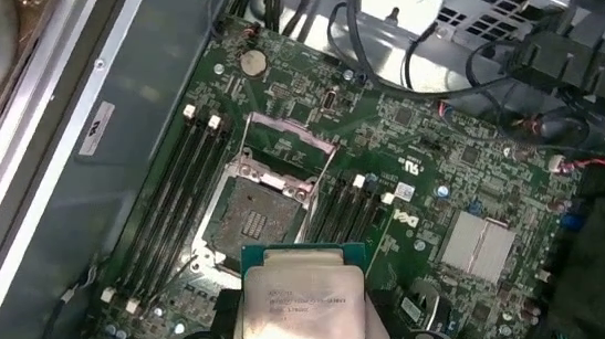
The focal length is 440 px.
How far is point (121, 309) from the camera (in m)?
0.33
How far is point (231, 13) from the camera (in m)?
0.36
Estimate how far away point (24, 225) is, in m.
0.19
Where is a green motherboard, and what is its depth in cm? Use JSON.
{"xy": [284, 149], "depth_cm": 33.7}
